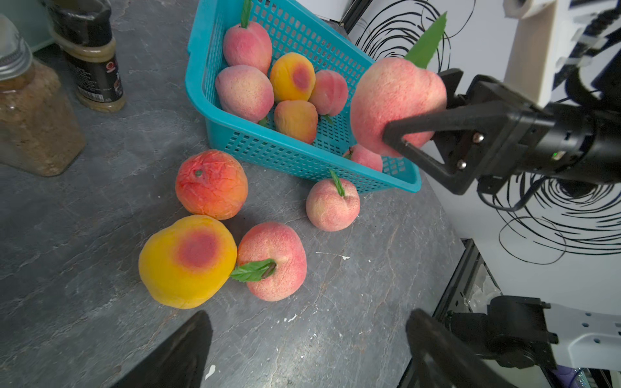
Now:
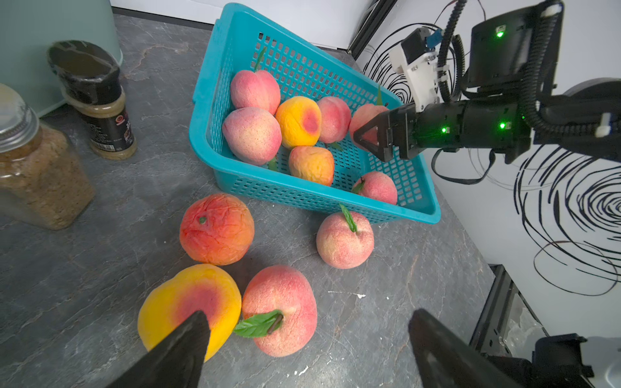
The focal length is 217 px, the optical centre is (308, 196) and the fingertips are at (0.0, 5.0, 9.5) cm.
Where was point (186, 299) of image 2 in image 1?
[186, 242]
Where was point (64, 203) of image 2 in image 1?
[57, 147]
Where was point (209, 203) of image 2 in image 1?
[205, 158]
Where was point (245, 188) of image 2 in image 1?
[241, 144]
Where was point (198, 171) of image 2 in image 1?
[190, 131]
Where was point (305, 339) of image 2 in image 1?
[296, 285]
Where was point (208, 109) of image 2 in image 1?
[203, 62]
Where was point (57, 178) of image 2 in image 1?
[50, 119]
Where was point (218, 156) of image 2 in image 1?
[214, 107]
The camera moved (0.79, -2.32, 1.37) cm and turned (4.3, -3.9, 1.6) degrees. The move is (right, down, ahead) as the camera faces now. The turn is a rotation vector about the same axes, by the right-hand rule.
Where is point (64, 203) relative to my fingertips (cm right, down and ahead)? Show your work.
Same point in image 1: (57, 147)
Lens distortion: small, but non-square pixels can throw off triangulation
Depth ≈ 18.2 cm
Right of the camera = (x - centre x) · depth / focal length = (64 - 308) · 18.2 / 217 = -20.5 cm
Down from the camera = (y - centre y) · depth / focal length = (203 - 196) · 18.2 / 217 = 0.6 cm
From the fingertips = (right, down, depth) - fingertips = (-20.5, 0.6, 18.2) - (0.0, 5.0, 9.5) = (-20.5, -4.4, 8.7) cm
Is that point where the fingertips would close? no
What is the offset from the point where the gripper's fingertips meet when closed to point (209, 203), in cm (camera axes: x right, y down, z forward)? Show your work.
Same point in image 1: (205, 158)
Lens distortion: small, but non-square pixels can throw off triangulation
Depth ≈ 21.4 cm
Right of the camera = (x - centre x) · depth / focal length = (209 - 308) · 21.4 / 217 = -9.8 cm
Down from the camera = (y - centre y) · depth / focal length = (203 - 196) · 21.4 / 217 = 0.7 cm
From the fingertips = (right, down, depth) - fingertips = (-9.8, 0.7, 21.4) - (0.0, 5.0, 9.5) = (-9.8, -4.3, 11.9) cm
Is that point where the fingertips would close? no
